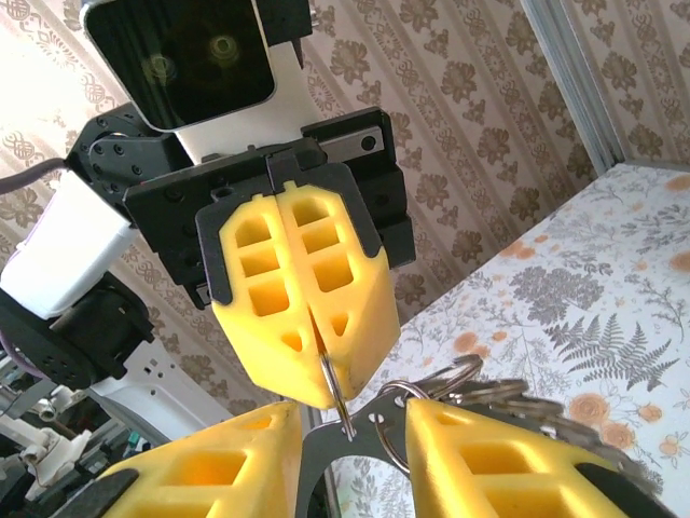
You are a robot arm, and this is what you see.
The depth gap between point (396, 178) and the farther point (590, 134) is 24.6 inches.
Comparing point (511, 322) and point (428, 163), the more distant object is point (428, 163).
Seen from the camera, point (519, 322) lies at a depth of 24.3 inches.
